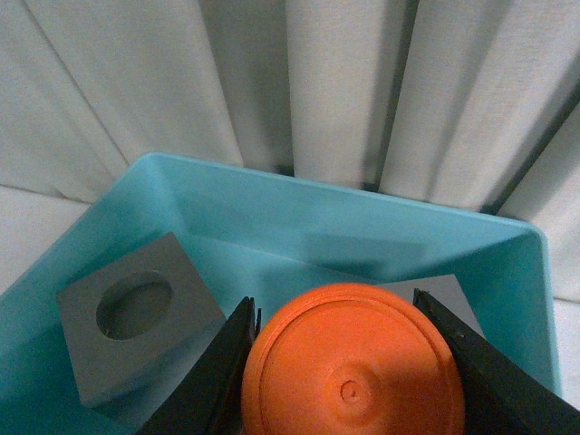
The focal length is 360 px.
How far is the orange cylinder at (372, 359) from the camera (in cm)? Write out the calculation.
Real size ≈ 4.4 cm
Endpoints: (248, 359), (453, 359)
Size in the image = 453 − 248 = 205 px
Distance from the camera = focal length × real size / size in the image = 360 × 4.4 / 205 = 7.7 cm
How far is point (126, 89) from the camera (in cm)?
26.3
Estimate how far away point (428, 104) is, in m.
0.198
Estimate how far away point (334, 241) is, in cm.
30.4
